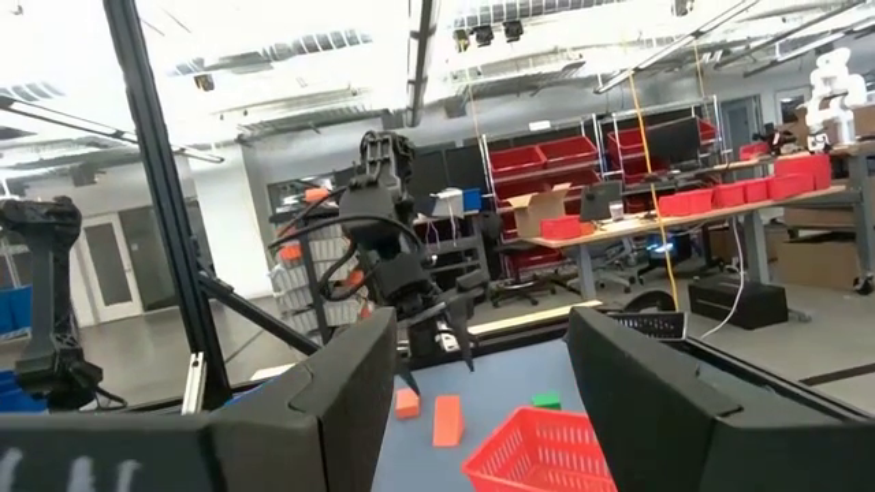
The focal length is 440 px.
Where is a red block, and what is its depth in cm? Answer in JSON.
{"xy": [447, 402], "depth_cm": 52.6}
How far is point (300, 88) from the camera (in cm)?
443.3
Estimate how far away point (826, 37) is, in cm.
424.2
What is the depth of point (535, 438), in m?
0.427
